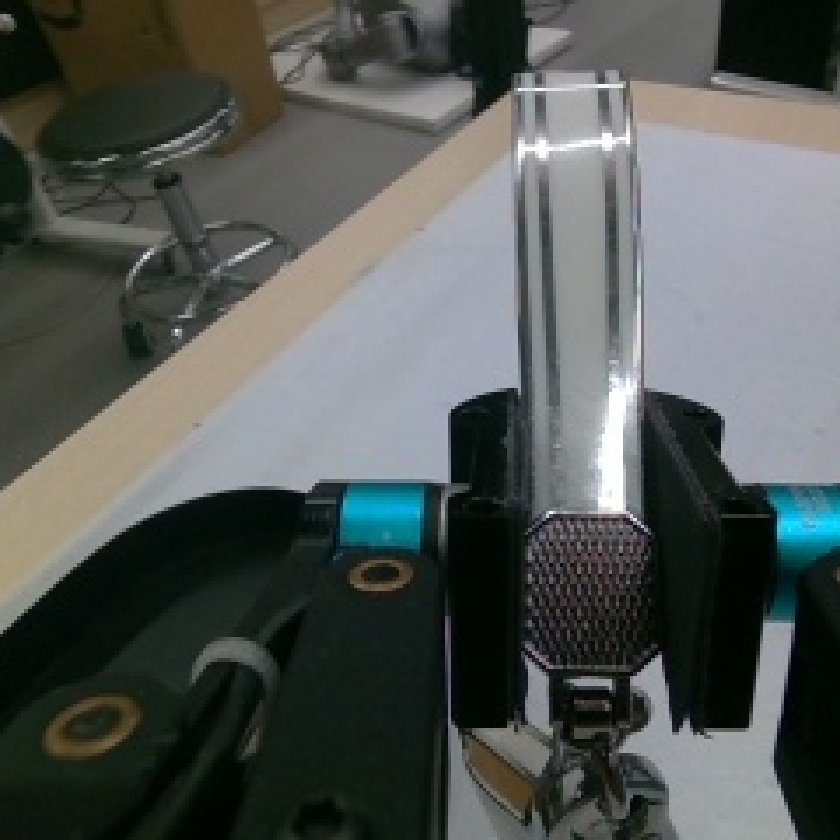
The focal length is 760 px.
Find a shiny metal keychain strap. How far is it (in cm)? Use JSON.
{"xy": [589, 544], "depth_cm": 8.5}
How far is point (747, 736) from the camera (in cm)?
25.6
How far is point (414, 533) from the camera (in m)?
0.078
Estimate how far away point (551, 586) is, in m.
0.085
